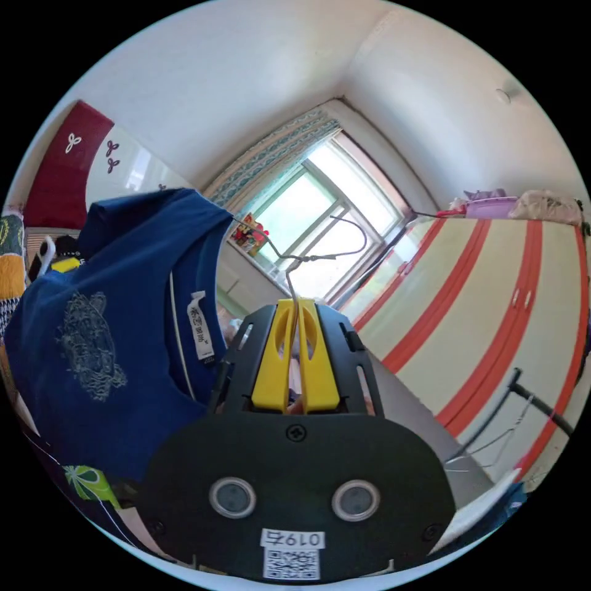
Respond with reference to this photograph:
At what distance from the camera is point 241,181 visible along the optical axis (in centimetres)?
210.7

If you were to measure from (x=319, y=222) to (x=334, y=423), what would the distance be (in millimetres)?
3065

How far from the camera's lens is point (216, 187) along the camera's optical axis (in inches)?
80.81

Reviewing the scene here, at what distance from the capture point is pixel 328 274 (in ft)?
9.923

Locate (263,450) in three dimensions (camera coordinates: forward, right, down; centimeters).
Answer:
(3.9, -1.1, 4.5)

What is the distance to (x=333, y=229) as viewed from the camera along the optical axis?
9.337ft

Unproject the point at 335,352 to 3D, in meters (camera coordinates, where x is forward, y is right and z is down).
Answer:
(0.078, 0.017, 0.025)

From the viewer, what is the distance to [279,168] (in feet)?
7.104

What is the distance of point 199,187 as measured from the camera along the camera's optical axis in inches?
79.40

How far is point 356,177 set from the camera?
258.8cm

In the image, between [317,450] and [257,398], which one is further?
[257,398]

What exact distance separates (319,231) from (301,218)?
15.08 inches

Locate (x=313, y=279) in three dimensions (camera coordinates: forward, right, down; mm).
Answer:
(2998, 250, -329)

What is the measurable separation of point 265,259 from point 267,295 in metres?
0.597

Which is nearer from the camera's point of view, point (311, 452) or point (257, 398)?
point (311, 452)

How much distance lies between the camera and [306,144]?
2.110m

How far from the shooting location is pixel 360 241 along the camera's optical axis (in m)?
2.961

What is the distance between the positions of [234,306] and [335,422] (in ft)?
9.000
